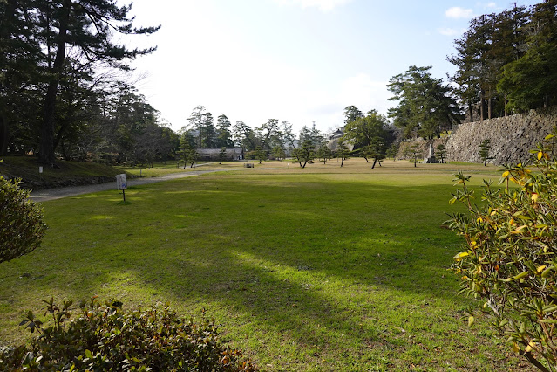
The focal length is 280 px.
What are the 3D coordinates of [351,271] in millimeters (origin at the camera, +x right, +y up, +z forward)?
(1314, -1525, 5078)

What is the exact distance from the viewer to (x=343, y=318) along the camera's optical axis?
363 centimetres

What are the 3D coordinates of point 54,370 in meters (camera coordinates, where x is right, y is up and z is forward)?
(-1.08, -0.89, 1.37)

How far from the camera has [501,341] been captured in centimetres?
310

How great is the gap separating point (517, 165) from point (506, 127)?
146ft

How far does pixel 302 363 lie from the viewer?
2.84m

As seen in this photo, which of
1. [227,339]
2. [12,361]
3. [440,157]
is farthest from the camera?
[440,157]

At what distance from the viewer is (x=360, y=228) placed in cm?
776

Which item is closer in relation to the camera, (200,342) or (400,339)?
(200,342)

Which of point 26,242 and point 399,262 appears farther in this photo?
point 399,262

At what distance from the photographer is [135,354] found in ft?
5.65

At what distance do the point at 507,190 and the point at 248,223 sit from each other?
7.18m

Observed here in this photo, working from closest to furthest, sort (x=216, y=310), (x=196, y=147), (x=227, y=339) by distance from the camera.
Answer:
(x=227, y=339) → (x=216, y=310) → (x=196, y=147)

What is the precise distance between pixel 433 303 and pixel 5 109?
2521 cm

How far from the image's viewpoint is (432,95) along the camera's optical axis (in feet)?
169

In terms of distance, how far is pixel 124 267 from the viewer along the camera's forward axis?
5273 mm

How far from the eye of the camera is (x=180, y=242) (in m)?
6.79

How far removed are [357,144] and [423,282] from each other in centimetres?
6862

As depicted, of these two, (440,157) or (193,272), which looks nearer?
(193,272)

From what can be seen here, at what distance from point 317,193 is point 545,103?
32.9 metres

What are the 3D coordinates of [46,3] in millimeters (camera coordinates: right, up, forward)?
(-15054, 11800, 18375)

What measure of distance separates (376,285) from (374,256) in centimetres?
134

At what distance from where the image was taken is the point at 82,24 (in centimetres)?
1948
